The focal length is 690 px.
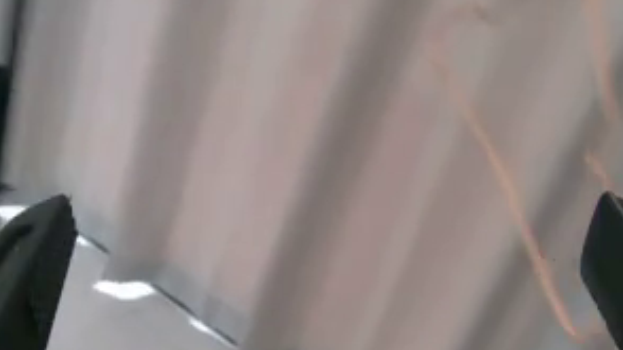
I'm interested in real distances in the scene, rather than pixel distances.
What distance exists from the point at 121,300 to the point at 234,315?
11.58 inches

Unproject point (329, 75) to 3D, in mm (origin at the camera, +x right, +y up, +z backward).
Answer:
(32, 193, -1374)

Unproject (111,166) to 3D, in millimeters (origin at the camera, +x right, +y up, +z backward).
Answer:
(-512, 20, -1731)

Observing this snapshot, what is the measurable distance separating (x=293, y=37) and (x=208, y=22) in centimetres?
21.2

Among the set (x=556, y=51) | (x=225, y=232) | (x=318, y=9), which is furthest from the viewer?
(x=225, y=232)

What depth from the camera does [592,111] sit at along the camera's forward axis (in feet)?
3.720

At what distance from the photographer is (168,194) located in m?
1.641

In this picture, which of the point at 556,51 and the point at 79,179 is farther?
the point at 79,179

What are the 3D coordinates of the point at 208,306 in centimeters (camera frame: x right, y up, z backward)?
(-25.6, -32.4, -166.1)

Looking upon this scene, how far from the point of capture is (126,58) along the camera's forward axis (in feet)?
5.389

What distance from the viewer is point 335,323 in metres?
1.488

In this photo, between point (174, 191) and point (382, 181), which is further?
point (174, 191)

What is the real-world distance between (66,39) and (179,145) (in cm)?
42.7

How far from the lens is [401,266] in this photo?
137.2 cm

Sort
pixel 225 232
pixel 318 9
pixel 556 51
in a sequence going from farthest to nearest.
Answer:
pixel 225 232, pixel 318 9, pixel 556 51

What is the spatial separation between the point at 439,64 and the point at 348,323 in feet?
1.888

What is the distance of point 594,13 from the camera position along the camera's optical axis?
3.683 feet

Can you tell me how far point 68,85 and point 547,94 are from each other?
1.184 meters

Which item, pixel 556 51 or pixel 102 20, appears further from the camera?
pixel 102 20

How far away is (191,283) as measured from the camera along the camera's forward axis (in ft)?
5.507

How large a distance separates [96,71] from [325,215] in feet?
2.379

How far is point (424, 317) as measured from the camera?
1379 mm

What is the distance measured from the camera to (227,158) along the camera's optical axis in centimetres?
155.2
